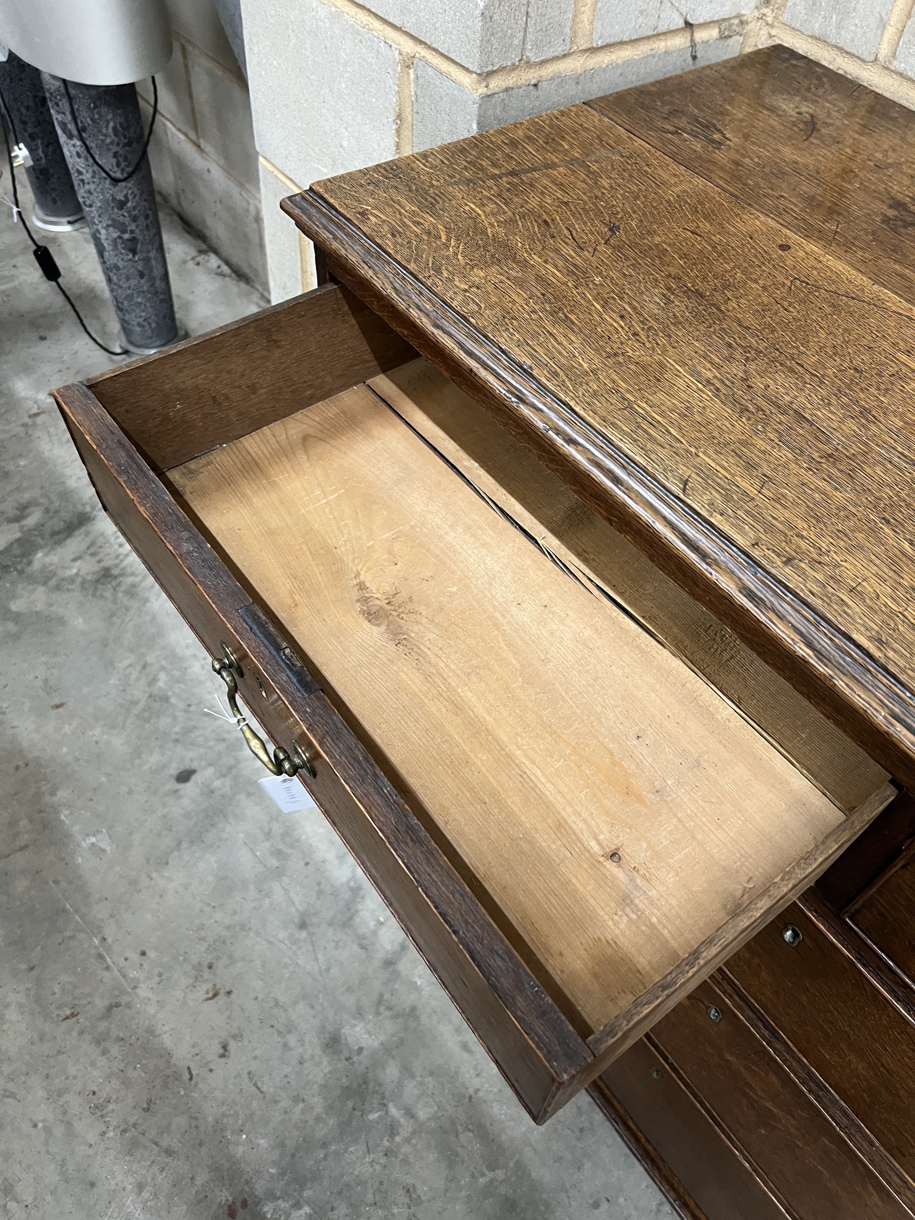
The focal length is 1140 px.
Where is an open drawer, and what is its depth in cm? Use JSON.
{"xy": [471, 681], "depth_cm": 65.7}
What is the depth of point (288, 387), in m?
0.75
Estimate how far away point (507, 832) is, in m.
0.60
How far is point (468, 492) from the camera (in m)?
0.75
